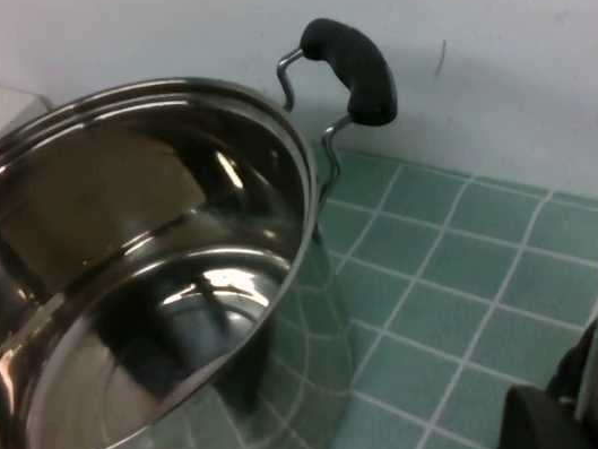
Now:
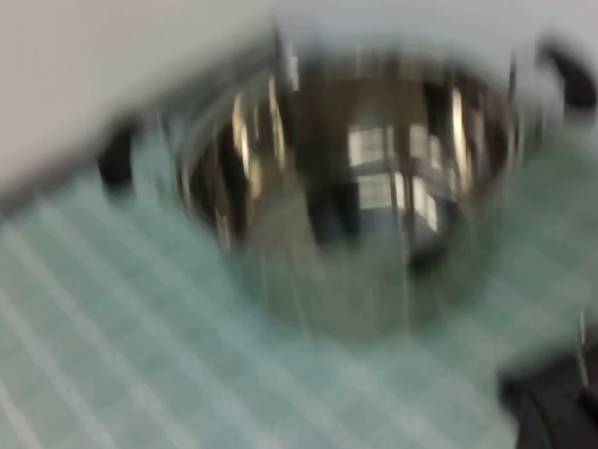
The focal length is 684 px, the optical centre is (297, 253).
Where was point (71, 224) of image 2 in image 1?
out of view
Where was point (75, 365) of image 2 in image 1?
out of view
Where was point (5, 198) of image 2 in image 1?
out of view
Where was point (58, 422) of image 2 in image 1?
out of view
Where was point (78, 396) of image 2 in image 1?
out of view
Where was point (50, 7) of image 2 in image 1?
out of view
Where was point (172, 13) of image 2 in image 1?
out of view
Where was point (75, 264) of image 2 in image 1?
out of view
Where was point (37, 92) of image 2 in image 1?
out of view
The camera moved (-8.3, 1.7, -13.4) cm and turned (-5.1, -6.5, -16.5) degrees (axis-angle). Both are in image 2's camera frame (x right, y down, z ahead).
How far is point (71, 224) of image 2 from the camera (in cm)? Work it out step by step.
Same point in image 1: out of view, so can't triangulate
Depth by eye ≈ 63.8 cm
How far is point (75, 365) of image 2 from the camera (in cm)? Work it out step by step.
Same point in image 1: out of view, so can't triangulate
Depth by eye ≈ 53.1 cm
